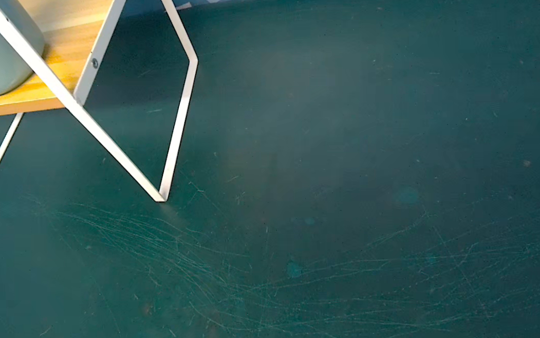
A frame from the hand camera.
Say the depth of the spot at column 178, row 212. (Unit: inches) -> 14.1 inches
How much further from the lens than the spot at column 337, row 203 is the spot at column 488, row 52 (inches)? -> 2.5 inches
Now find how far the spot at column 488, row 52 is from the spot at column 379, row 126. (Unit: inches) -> 5.3 inches
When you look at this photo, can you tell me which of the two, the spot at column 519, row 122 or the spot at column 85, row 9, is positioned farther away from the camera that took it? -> The spot at column 519, row 122
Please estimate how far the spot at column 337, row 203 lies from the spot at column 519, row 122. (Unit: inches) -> 6.9 inches
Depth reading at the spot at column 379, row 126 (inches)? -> 14.8 inches
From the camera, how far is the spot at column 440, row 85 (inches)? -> 15.4 inches
